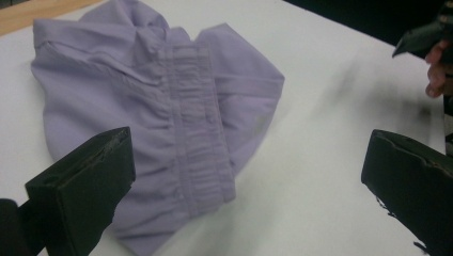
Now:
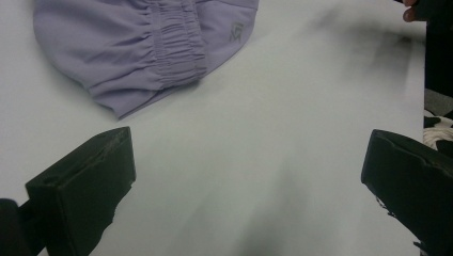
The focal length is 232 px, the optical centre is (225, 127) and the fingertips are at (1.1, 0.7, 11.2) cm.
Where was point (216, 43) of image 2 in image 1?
[239, 142]
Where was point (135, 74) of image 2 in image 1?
[161, 216]
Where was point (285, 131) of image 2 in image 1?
out of view
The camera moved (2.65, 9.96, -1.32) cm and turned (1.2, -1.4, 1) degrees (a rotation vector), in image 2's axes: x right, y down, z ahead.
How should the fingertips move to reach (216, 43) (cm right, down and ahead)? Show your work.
Match in image 1: (239, 142)
Lens distortion: small
Corrected for the turn = (239, 142) rotated by (-1.2, 1.4, -1) degrees = (245, 147)
Parallax in y = 147 - 43 = 104 px
Pixels from centre = 147 - 127 = 20 px
Depth = (focal length × move down - pixels from centre × move ahead) / parallax = (232 × 9.96 - 20 × (-1.32)) / 104 = (2310.72 - (-26.4)) / 104 = 2337.12 / 104 = 22.5 cm
Right of the camera ≈ -0.9 cm
Down from the camera ≈ -8.3 cm
From the fingertips = (right, down, depth) - fingertips = (-0.9, -8.3, 22.5) - (1.1, 0.7, 11.2) = (-2.0, -9.0, 11.3) cm
Between the fingers? no
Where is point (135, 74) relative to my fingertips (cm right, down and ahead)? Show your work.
Match in image 1: (161, 216)
Lens distortion: small
Corrected for the turn = (161, 216) rotated by (-1.2, 1.4, -1) degrees = (168, 222)
Parallax in y = 222 - 74 = 148 px
Pixels from centre = 222 - 127 = 95 px
Depth = (focal length × move down - pixels from centre × move ahead) / parallax = (232 × 9.96 - 95 × (-1.32)) / 148 = (2310.72 - (-125.4)) / 148 = 2436.12 / 148 = 16.5 cm
Right of the camera = (x - centre x) × depth / focal length = (135 - 225) × 16.5 / 232 = -6.4 cm
Down from the camera = (y - centre y) × depth / focal length = (74 - 127) × 16.5 / 232 = -3.8 cm
From the fingertips = (right, down, depth) - fingertips = (-6.4, -3.8, 16.5) - (1.1, 0.7, 11.2) = (-7.5, -4.5, 5.3) cm
Between the fingers? no
